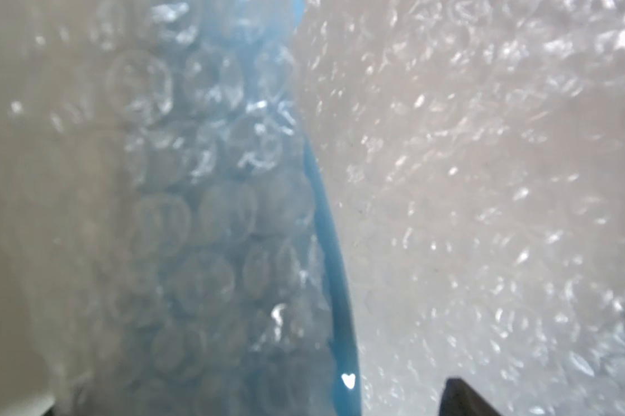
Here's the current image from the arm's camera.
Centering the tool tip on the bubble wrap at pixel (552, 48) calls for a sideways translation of 0.066 m to the right.
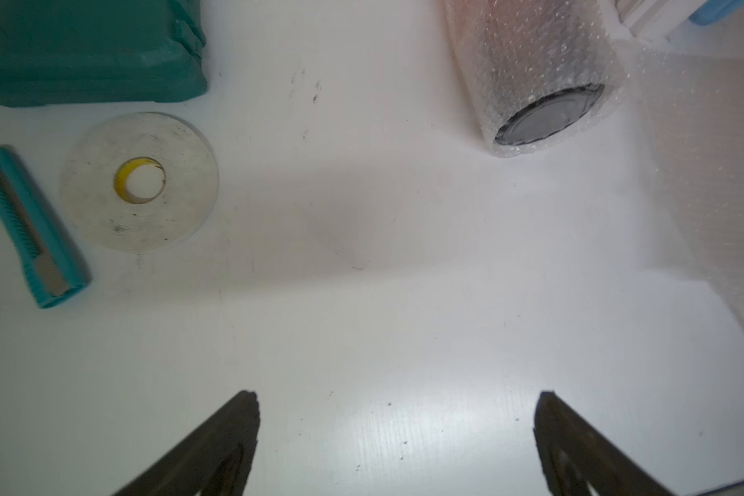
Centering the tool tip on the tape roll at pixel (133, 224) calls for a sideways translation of 0.231 m to the left.
